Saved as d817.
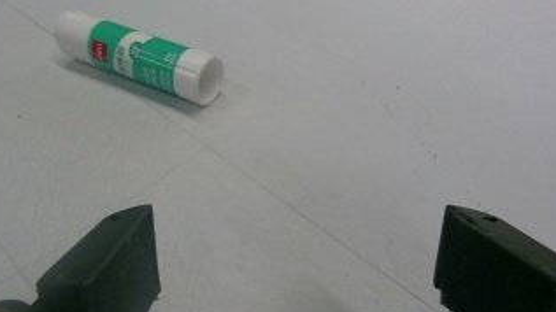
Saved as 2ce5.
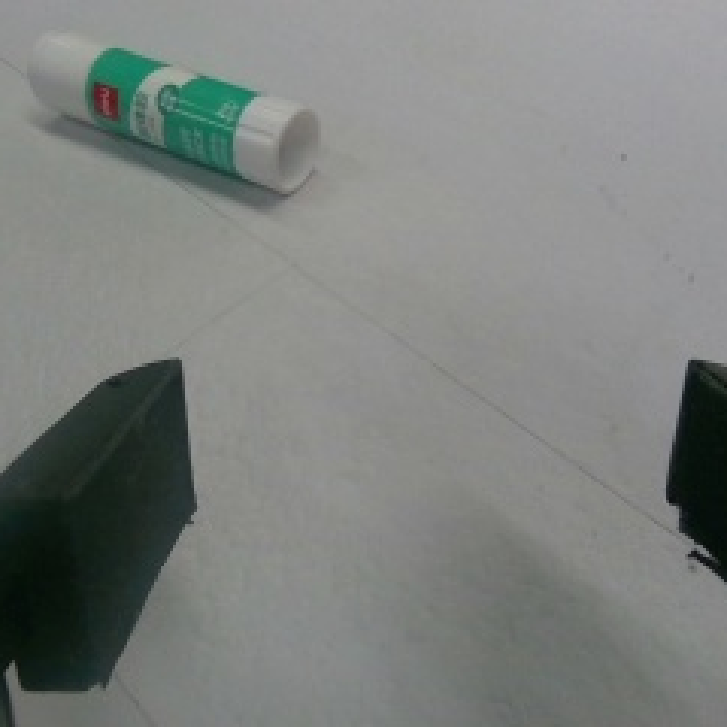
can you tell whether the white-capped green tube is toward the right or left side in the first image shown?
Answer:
Left.
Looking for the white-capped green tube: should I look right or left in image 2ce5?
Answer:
Left.
